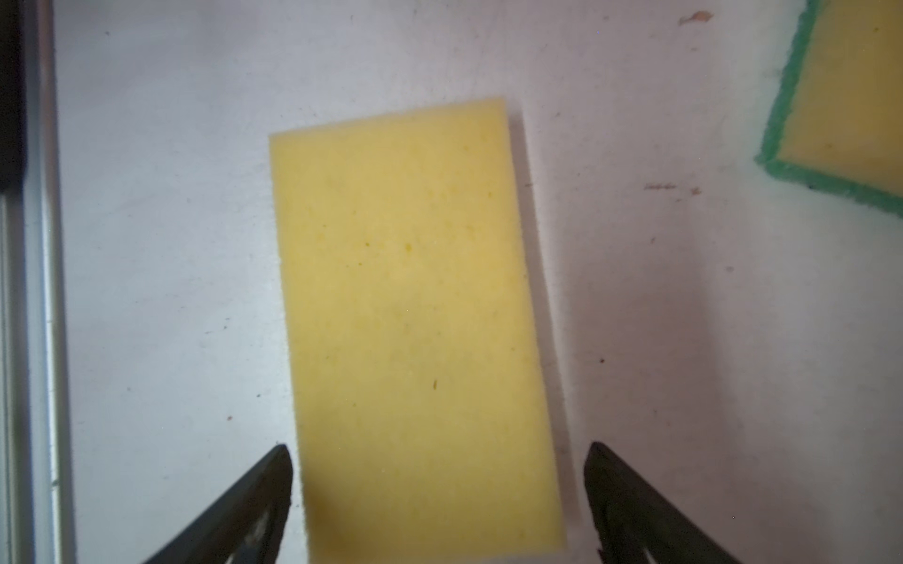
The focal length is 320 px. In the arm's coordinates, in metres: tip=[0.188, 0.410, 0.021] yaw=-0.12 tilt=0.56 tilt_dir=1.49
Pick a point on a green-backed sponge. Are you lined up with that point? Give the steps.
Green-backed sponge: pixel (410, 318)
Spot straight below the gripper: (438, 461)
Error right in the picture ≈ -0.008 m
Error up in the picture ≈ 0.040 m
Picture right, in the arm's axes = (cos(yaw), sin(yaw)) = (cos(-0.12), sin(-0.12)) = (0.993, -0.120)
Picture up, in the arm's axes = (-sin(yaw), cos(yaw)) = (0.120, 0.993)
Move = error right × picture right + error up × picture up = -0.008 × (0.993, -0.120) + 0.040 × (0.120, 0.993) = (-0.003, 0.041) m
Goal = tip + move = (0.188, 0.410) + (-0.003, 0.041) = (0.185, 0.451) m
Distance to move = √((-0.003)² + 0.041²) = 0.041 m
Lined up (within 0.02 m)? 0.041 ≥ 0.02, so no
